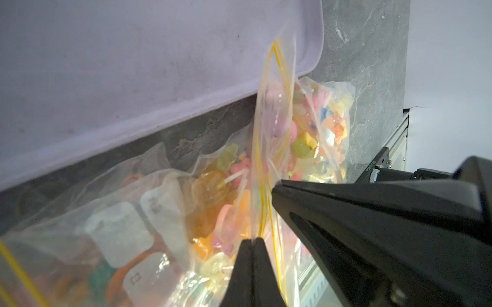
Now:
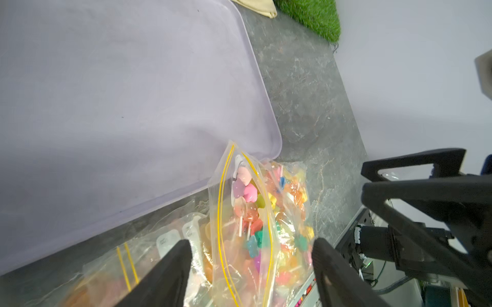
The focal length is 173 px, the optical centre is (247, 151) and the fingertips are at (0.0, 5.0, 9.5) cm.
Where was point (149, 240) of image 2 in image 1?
[66, 227]
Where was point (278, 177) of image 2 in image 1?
[319, 107]
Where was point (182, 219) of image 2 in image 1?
[140, 181]
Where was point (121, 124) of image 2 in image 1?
out of view
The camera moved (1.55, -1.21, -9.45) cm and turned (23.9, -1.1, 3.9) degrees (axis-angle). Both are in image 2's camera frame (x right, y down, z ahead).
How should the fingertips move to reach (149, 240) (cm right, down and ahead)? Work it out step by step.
Match in image 1: (66, 227)
Lens distortion: small
With the camera's turn undone = (66, 227) rotated by (-23.9, 1.1, -3.9) degrees = (17, 356)
Parallax in x = 17 - 149 = -132 px
Pixels from centre = 17 - 247 = -230 px
Depth = (focal length * move right - pixels from centre * move ahead) / parallax = (173 * 1.55 - (-230) * (-9.45)) / (-132) = (268.15 - 2173.5) / (-132) = -1905.35 / (-132) = 14.4 cm
Right of the camera ~ -8.2 cm
Down from the camera ~ 7.0 cm
From the fingertips = (right, down, depth) - fingertips = (-8.2, 7.0, 14.4) - (0.0, 5.0, 9.5) = (-8.2, 2.0, 4.9) cm
If I closed now, would that point be between the fingertips? no
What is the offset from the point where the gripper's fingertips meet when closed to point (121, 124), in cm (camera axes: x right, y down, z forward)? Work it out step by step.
Match in image 1: out of view, so can't triangulate
Depth ~ 16.7 cm
Right of the camera = (x - centre x) * depth / focal length = (121 - 247) * 16.7 / 173 = -12.2 cm
Down from the camera = (y - centre y) * depth / focal length = (124 - 151) * 16.7 / 173 = -2.6 cm
From the fingertips = (right, down, depth) - fingertips = (-12.2, -2.6, 16.7) - (0.0, 5.0, 9.5) = (-12.2, -7.6, 7.2) cm
If I closed now, would that point be between the fingertips? no
